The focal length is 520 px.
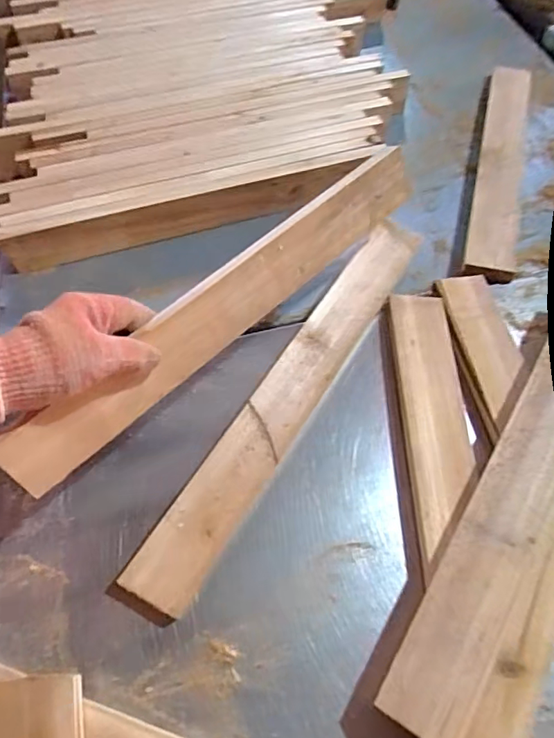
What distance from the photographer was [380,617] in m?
0.443

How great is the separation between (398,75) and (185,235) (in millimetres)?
429

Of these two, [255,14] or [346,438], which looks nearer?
[346,438]

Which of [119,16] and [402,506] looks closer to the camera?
[402,506]

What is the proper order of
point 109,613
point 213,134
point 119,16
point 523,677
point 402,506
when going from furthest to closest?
point 119,16 → point 213,134 → point 402,506 → point 109,613 → point 523,677

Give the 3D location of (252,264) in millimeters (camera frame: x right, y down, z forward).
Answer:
(-23, -97, 479)

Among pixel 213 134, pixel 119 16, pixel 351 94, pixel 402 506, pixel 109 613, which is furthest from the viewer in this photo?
pixel 119 16

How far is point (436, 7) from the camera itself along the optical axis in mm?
1058

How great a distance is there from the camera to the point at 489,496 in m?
0.450

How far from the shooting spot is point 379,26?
0.963 metres

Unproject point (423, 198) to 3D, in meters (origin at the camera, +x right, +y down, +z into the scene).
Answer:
(0.209, -0.244, 0.744)

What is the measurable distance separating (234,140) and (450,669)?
0.633 meters

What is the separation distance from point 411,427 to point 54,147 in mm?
560

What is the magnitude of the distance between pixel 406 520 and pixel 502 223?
1.349ft

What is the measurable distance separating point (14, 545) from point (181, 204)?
413 mm

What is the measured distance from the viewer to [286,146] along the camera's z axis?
687 millimetres

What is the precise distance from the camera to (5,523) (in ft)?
1.547

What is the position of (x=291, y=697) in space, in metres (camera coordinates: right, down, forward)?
(0.011, 0.261, 0.413)

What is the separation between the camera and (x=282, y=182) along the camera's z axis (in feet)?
2.150

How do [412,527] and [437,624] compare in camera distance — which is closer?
[437,624]

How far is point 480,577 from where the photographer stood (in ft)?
1.333

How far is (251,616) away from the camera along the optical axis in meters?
0.439

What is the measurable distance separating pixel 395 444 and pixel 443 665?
0.195 meters
